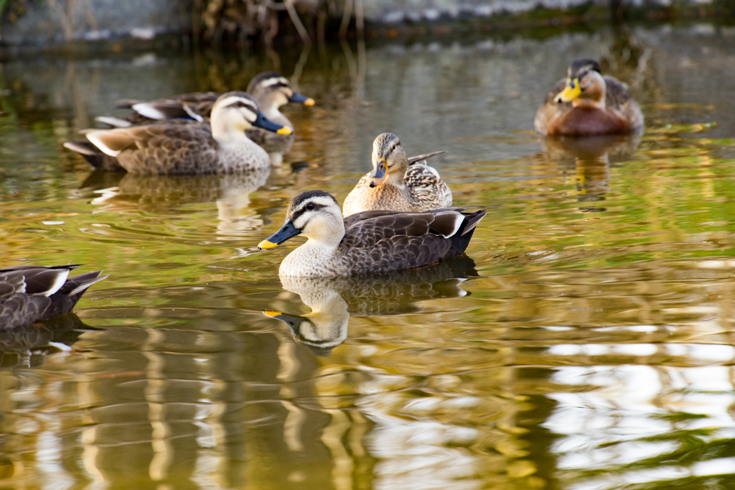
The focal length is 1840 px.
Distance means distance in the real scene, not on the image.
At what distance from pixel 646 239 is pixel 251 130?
12.2 metres

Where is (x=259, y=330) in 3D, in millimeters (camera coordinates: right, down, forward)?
(-630, 496, 10703)

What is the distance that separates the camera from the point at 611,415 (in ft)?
26.8

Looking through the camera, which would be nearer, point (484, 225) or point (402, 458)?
point (402, 458)

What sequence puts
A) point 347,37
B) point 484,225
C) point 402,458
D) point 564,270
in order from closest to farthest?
point 402,458, point 564,270, point 484,225, point 347,37

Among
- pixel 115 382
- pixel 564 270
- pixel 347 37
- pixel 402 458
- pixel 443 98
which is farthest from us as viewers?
pixel 347 37

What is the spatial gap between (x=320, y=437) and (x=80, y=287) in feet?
11.6

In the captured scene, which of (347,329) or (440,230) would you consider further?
(440,230)

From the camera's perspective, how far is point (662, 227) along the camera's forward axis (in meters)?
13.7

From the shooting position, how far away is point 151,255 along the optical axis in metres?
13.7

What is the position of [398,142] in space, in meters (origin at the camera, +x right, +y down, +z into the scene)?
(0.26, -0.84, 15.13)

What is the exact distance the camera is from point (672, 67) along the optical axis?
3184 cm

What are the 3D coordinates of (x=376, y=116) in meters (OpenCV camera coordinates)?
(0.13, -1.82, 25.94)

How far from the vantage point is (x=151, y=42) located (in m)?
49.7

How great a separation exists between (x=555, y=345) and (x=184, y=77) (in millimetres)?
28423

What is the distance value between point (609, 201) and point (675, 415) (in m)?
7.72

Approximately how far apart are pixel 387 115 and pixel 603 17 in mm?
26616

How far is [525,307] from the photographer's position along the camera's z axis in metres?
10.9

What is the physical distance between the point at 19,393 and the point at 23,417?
22.5 inches

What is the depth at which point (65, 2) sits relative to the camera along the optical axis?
156 feet

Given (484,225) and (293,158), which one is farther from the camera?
(293,158)

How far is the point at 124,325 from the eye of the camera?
10906 mm

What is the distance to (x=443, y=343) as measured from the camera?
32.7 feet
